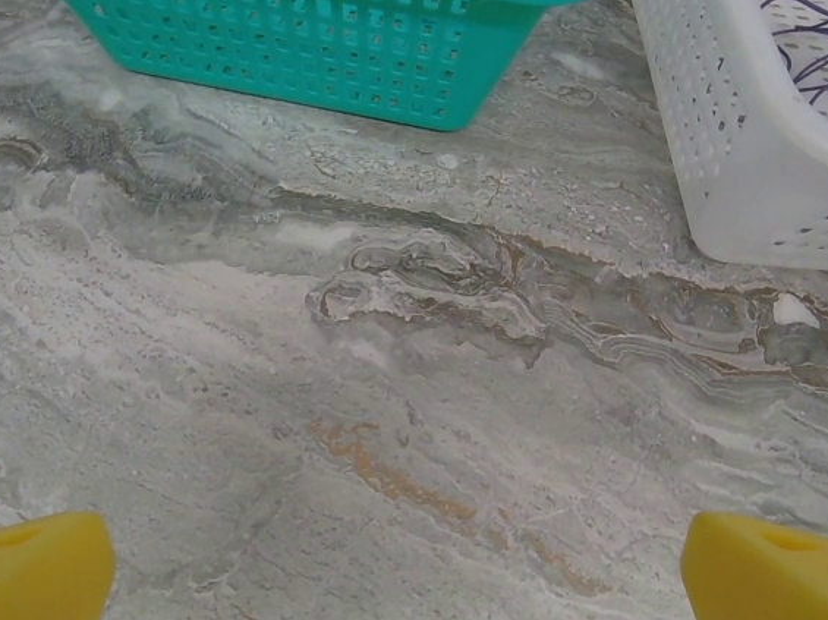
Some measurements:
With the teal basket at (x=412, y=50) and the marble at (x=399, y=397) compared, the object at the greater distance from the fingertips is the teal basket.
Since the teal basket at (x=412, y=50) won't move, the white basket at (x=759, y=159) must go to the left in the image to meet it.
For the white basket at (x=759, y=159) versus the marble at (x=399, y=397) in the camera frame, the vertical direction is up.
